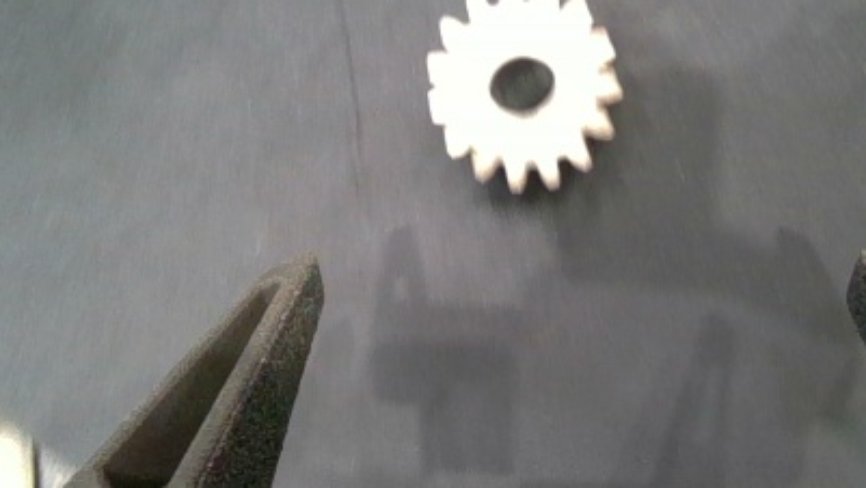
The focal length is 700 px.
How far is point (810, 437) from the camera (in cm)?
18.8
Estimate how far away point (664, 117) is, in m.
0.17
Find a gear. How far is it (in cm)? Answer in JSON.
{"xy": [523, 78], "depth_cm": 16.7}
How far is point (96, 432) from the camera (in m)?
0.22
